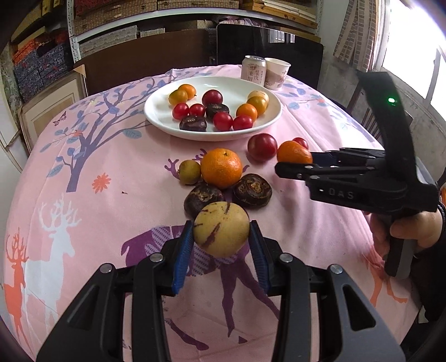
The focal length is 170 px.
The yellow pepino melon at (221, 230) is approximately 1.5in in width.
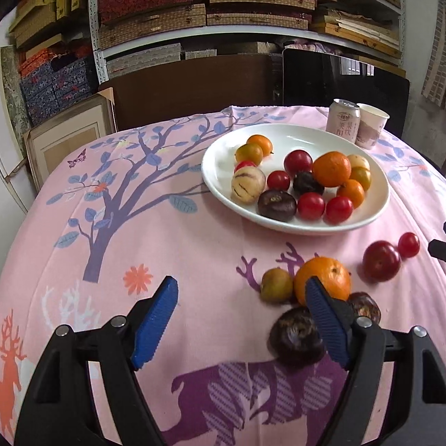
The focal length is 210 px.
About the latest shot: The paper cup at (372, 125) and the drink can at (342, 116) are 2.8in apart.
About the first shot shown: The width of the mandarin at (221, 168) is 1.8in.
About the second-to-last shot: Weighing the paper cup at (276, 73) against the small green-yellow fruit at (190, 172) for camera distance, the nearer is the small green-yellow fruit.
